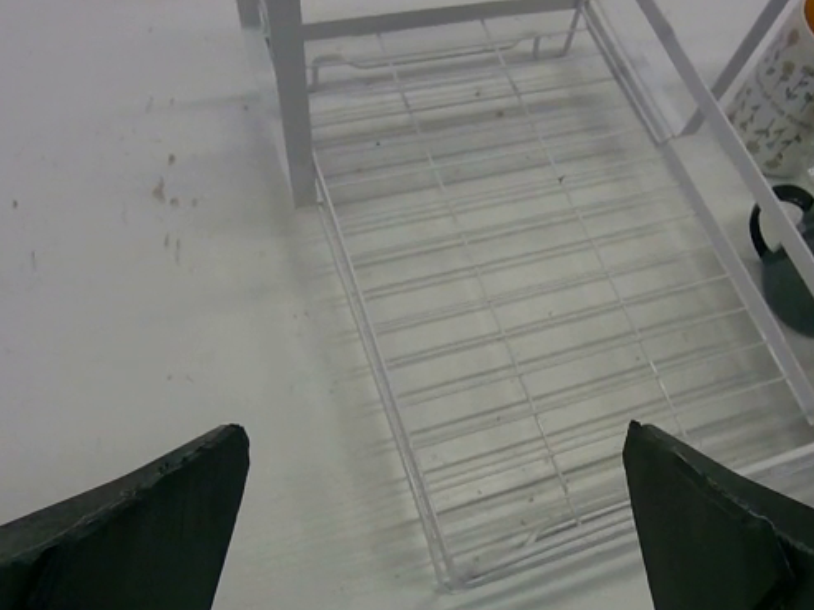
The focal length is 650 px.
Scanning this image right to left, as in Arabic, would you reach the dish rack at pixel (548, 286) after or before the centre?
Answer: Before.
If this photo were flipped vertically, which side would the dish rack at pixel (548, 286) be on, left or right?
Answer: Right.
